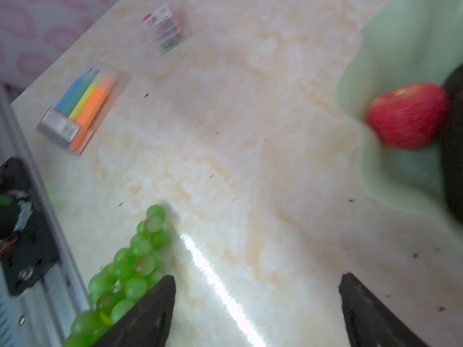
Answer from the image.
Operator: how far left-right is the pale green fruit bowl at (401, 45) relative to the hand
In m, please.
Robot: 0.147 m to the right or so.
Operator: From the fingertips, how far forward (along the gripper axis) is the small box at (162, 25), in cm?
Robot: Around 30.1 cm forward.
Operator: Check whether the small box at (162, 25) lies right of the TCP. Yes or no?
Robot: No
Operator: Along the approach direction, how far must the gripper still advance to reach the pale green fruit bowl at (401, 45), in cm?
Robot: I'd say 16.2 cm.
